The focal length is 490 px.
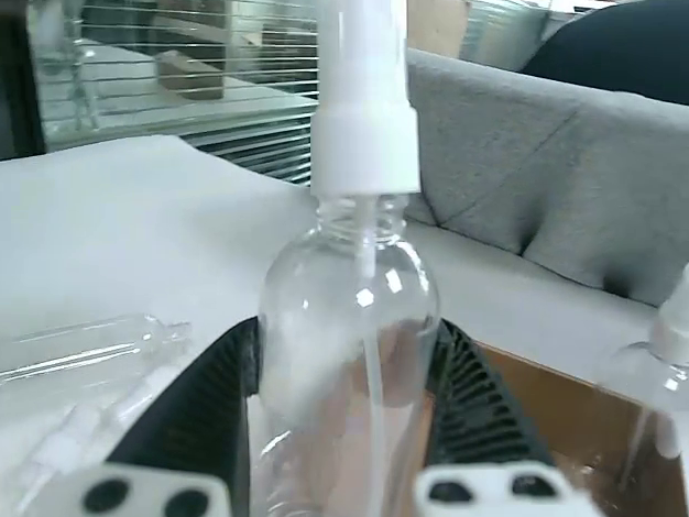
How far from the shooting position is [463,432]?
9.2cm

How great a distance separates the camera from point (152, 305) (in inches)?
14.96

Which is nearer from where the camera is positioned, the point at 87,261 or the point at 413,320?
the point at 413,320

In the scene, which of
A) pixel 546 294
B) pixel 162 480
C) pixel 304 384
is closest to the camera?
pixel 162 480

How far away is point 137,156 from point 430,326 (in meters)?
0.64

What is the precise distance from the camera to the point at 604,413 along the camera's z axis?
0.835 ft

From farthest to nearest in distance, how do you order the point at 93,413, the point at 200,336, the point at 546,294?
the point at 546,294 → the point at 200,336 → the point at 93,413

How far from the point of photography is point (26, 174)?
57.2cm

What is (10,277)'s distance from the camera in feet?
1.28

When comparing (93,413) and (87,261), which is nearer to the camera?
(93,413)

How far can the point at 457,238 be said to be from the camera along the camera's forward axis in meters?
0.52

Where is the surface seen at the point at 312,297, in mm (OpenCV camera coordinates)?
(-7, 9, 114)

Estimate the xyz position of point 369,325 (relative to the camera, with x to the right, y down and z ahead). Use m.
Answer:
(0.006, 0.015, 0.111)

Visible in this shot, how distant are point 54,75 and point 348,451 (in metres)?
0.73

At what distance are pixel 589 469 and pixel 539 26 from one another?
2.04 m

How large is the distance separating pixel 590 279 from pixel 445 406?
39.0 centimetres

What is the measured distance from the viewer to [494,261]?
480 mm

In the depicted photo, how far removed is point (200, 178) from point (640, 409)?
52.4 centimetres

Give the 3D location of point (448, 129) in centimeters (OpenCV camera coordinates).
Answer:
(8.2, -10.1, 38.8)

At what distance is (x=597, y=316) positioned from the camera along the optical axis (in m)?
0.42

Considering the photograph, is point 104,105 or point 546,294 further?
point 104,105

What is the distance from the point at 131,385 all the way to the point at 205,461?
248mm

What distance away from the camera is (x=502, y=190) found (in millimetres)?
409
